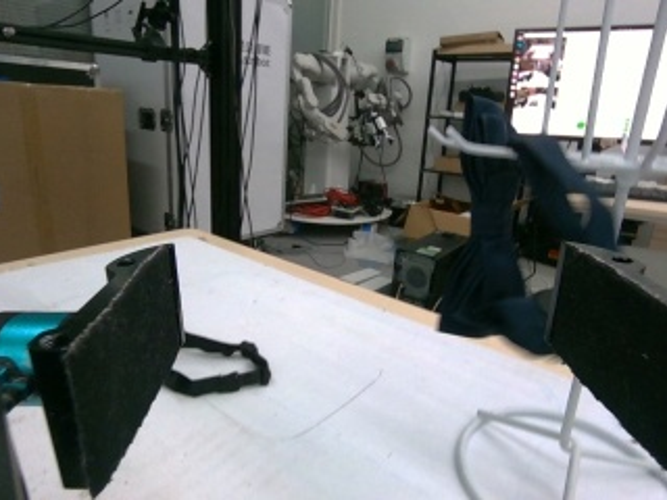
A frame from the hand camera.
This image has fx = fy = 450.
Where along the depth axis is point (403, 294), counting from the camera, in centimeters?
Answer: 179.0
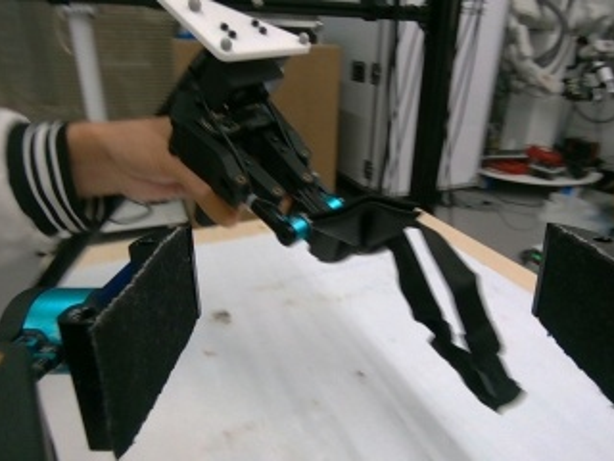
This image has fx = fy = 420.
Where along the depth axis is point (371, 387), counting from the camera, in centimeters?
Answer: 34.5
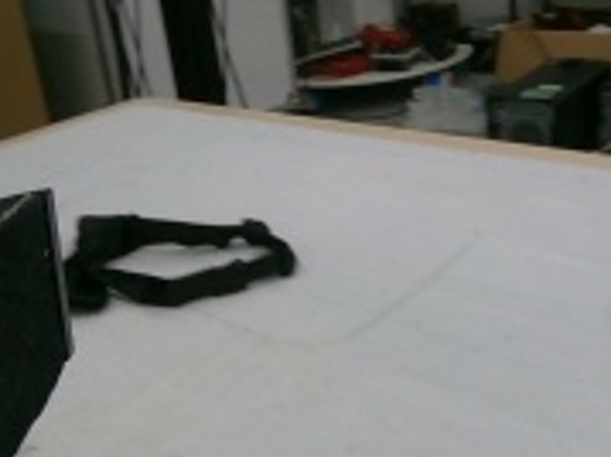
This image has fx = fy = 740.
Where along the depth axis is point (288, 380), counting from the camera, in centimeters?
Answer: 29.3
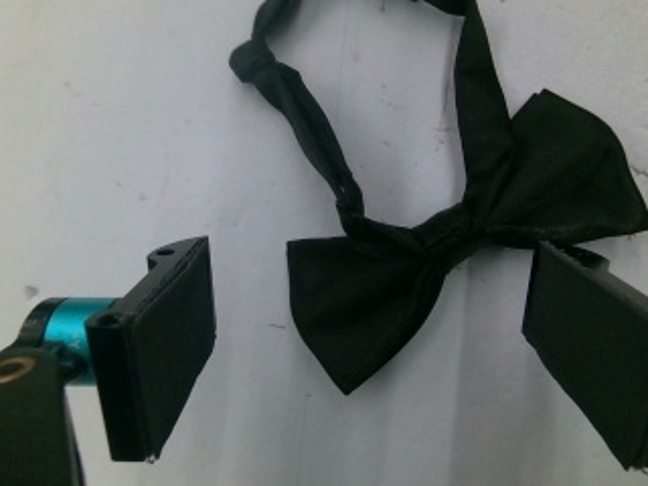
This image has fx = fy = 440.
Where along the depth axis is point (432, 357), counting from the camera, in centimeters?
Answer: 13.2
